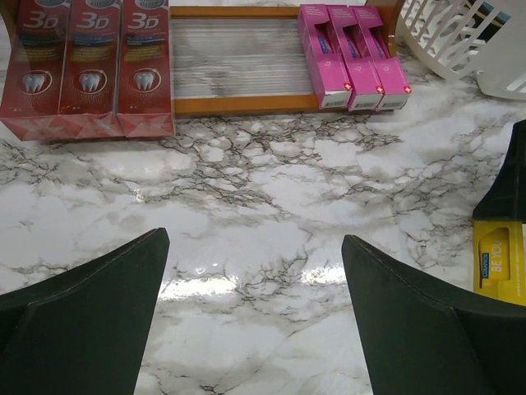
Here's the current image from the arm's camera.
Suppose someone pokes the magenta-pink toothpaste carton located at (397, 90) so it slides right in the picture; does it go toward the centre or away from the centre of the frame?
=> away from the centre
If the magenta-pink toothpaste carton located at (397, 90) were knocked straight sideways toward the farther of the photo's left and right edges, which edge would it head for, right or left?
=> left
